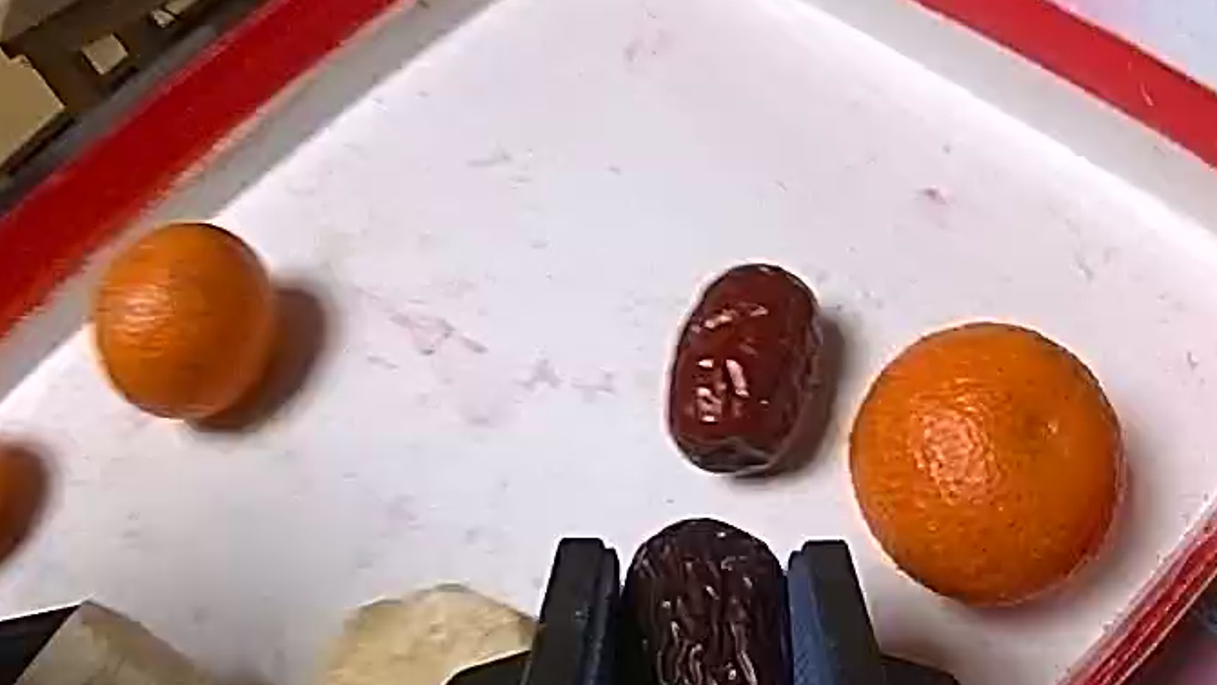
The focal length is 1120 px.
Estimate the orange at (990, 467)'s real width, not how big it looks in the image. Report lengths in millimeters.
34 millimeters
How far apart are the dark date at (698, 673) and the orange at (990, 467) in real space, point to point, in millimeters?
43 millimeters
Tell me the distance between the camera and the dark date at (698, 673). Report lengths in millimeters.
113 millimeters
